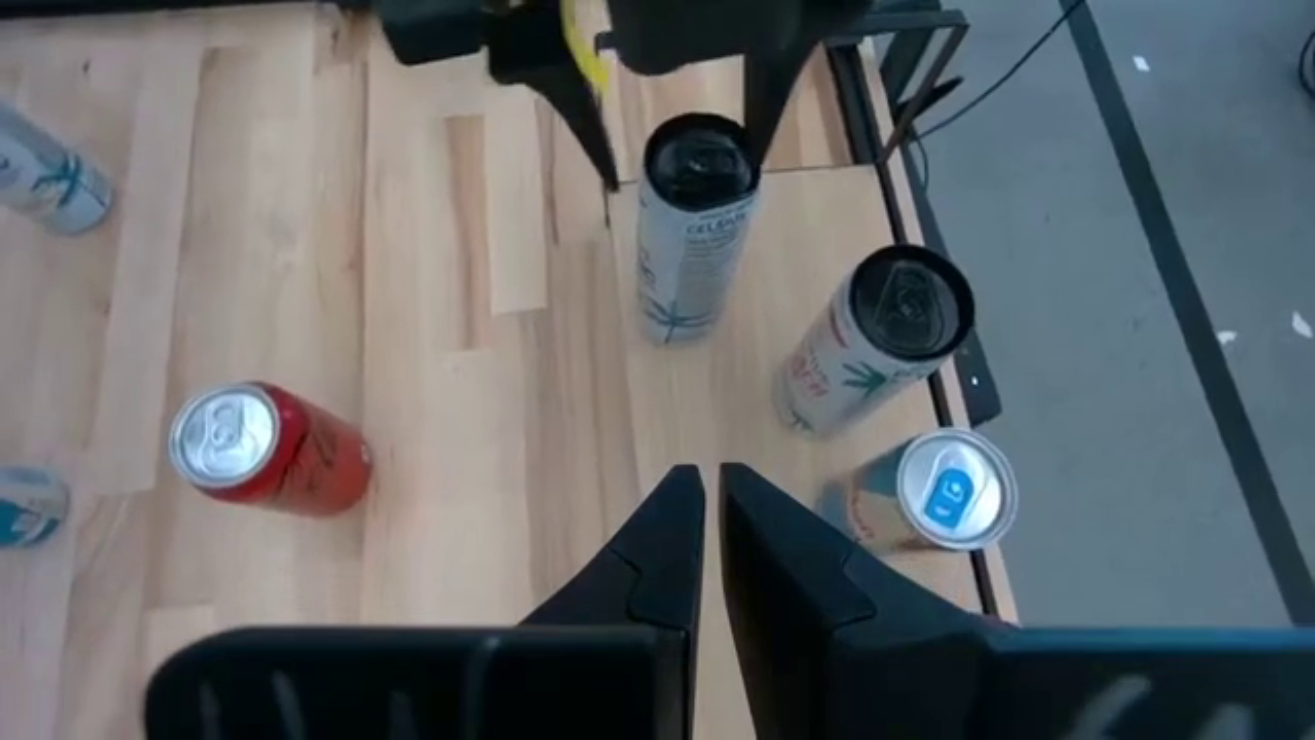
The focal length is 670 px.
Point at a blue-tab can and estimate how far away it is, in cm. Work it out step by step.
Position in the image: (33, 492)
Edges: (34, 467), (34, 543)
Size in the image = 543 - 467 = 76 px
Physical size ≈ 4.9 cm
Distance = focal length * physical size / size in the image = 670 * 4.9 / 76 = 43.2 cm
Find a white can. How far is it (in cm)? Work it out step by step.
Position in the image: (892, 325)
Edges: (829, 304), (908, 383)
Size in the image = sqrt((908 - 829)^2 + (383 - 304)^2) = 112 px
Physical size ≈ 4.9 cm
Distance = focal length * physical size / size in the image = 670 * 4.9 / 112 = 29.3 cm
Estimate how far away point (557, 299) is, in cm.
49.8
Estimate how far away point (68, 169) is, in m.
0.467
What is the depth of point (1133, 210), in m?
1.507
